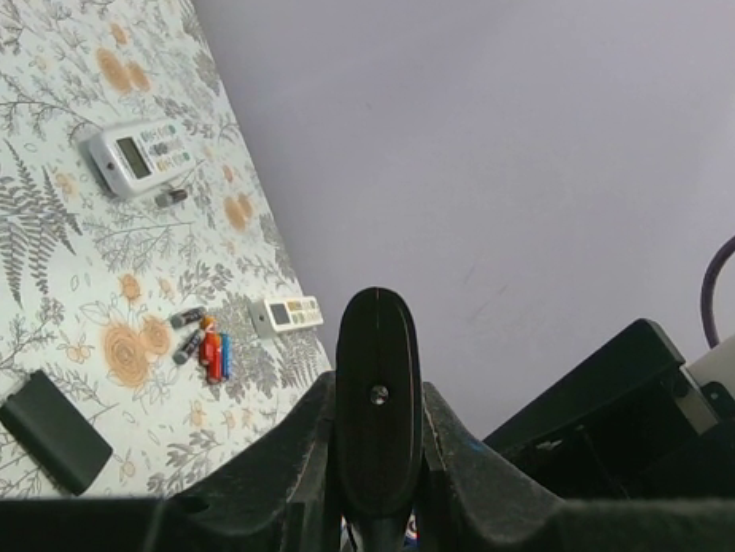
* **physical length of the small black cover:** 6.0cm
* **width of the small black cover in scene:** 3.3cm
